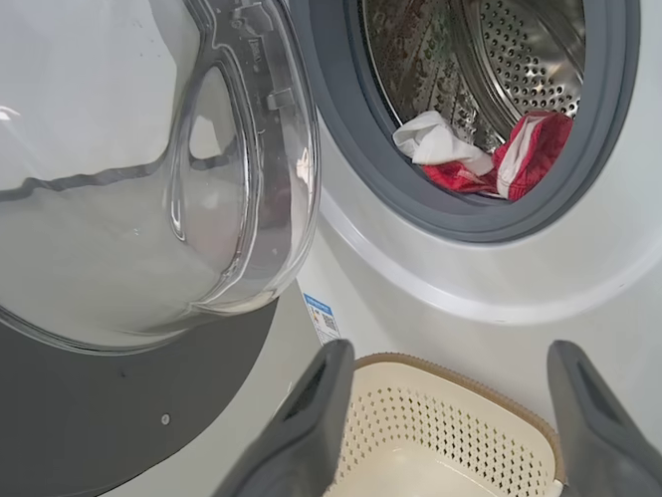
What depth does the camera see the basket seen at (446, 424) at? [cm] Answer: 55.1 centimetres
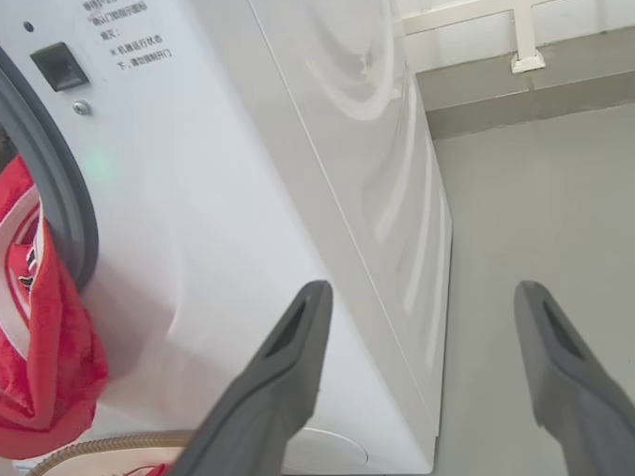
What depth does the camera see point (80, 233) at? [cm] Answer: 34.0 centimetres
